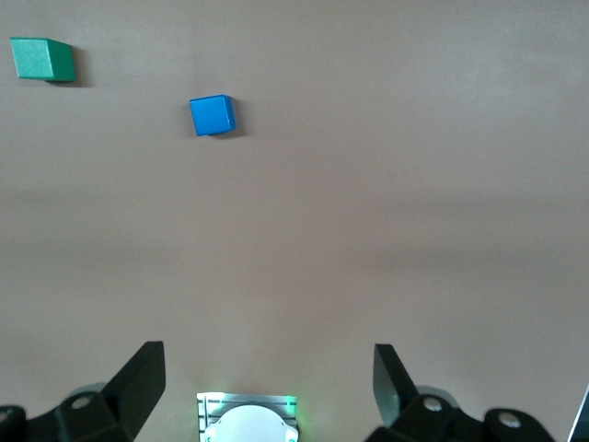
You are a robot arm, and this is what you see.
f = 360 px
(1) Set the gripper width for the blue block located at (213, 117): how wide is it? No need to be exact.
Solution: 2 inches.
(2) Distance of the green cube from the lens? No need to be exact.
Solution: 18 inches.
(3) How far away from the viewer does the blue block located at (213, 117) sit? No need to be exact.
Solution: 19 inches.
